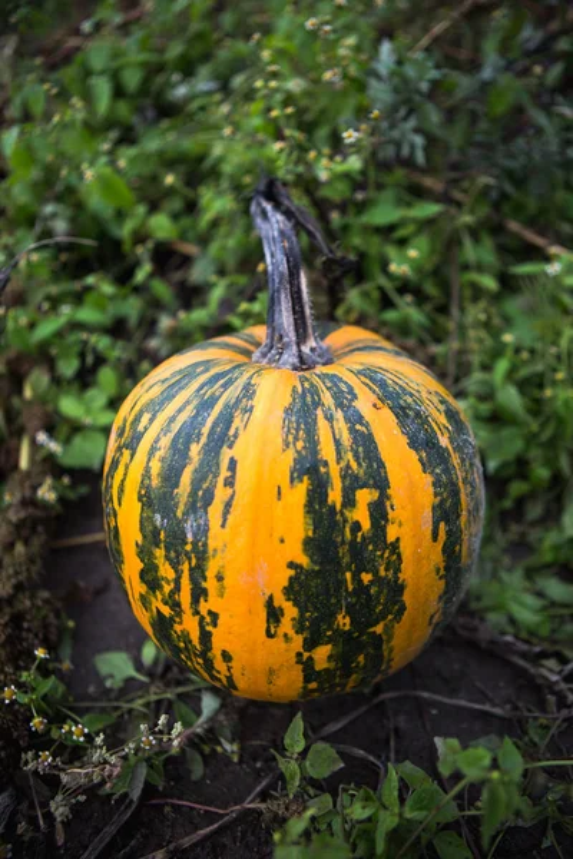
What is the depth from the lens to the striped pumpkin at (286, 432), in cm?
58.1
